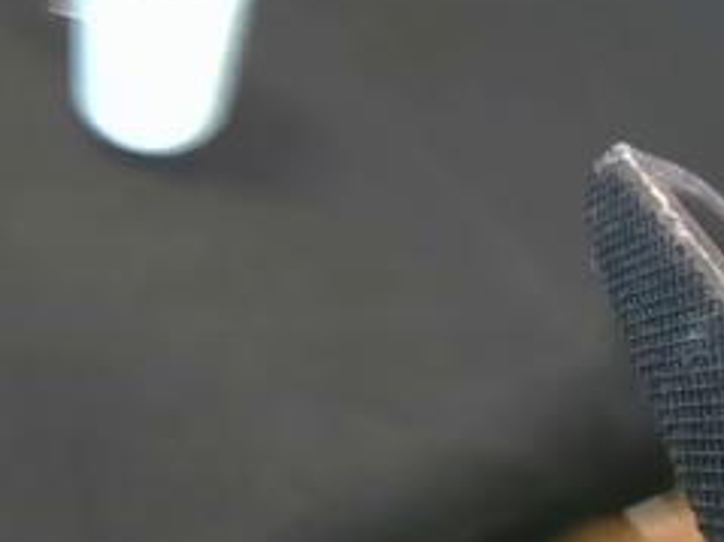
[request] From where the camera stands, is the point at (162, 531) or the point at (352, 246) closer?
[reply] The point at (162, 531) is closest.
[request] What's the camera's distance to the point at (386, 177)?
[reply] 46.3 cm, roughly.
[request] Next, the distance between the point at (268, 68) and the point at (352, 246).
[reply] Roughly 11.4 cm.
